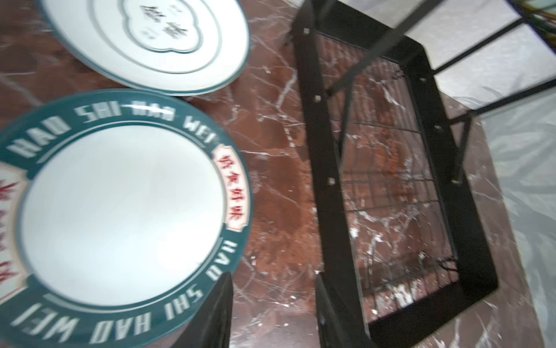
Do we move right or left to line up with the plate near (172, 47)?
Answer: left
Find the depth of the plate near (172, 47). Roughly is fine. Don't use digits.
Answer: two hundred thirty-one millimetres
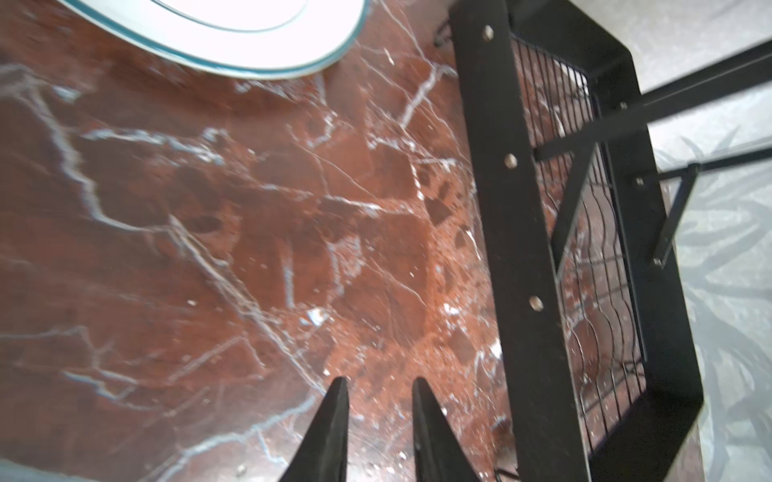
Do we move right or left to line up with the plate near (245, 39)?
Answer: left
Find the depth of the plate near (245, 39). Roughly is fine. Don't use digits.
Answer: one hundred sixty-three millimetres
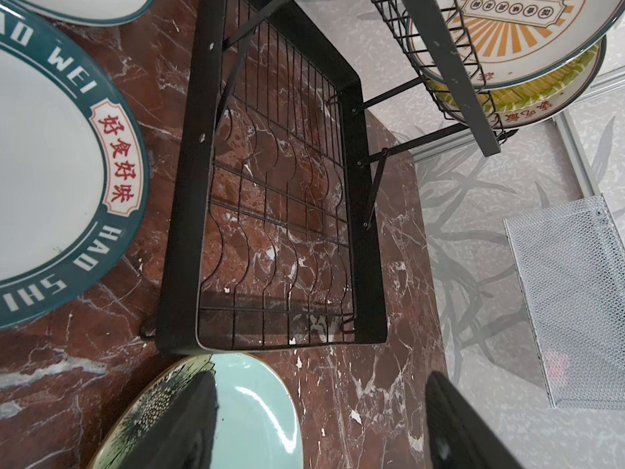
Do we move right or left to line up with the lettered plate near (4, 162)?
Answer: left
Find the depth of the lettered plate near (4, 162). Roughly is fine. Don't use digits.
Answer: two hundred seven millimetres
